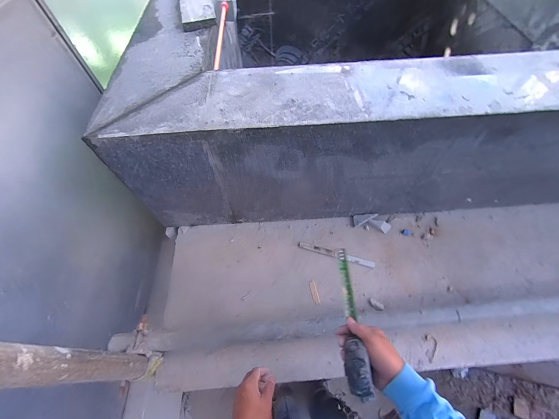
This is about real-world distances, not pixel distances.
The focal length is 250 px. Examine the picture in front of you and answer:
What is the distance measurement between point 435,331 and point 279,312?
0.41 m

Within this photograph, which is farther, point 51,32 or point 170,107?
point 51,32

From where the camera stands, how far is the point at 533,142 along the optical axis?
0.57 metres

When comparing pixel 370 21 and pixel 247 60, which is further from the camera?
pixel 247 60

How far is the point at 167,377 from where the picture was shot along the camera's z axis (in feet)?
2.03

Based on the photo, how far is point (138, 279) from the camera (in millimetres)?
1004

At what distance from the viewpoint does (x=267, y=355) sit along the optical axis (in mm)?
646

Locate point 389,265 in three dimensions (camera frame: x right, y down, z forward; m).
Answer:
(0.335, 0.170, 0.746)

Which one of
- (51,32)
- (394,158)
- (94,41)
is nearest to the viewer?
(394,158)

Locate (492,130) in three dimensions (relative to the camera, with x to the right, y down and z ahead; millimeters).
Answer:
(453, -168, 522)

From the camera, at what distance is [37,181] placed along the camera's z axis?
608 millimetres

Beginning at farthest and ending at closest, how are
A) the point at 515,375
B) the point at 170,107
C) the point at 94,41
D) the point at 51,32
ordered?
the point at 94,41, the point at 515,375, the point at 51,32, the point at 170,107

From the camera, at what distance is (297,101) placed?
51.3 cm

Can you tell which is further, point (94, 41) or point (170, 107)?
point (94, 41)

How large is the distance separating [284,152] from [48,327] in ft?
2.38

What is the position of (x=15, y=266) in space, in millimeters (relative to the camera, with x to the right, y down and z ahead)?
(-583, 126, 543)

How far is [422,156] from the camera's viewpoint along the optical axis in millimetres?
583

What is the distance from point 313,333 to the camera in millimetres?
614

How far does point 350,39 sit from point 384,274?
145.4 cm

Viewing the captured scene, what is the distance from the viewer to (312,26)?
147.1cm

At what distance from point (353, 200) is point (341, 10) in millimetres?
1265

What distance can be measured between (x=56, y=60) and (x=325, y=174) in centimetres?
78.0

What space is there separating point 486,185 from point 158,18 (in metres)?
1.08
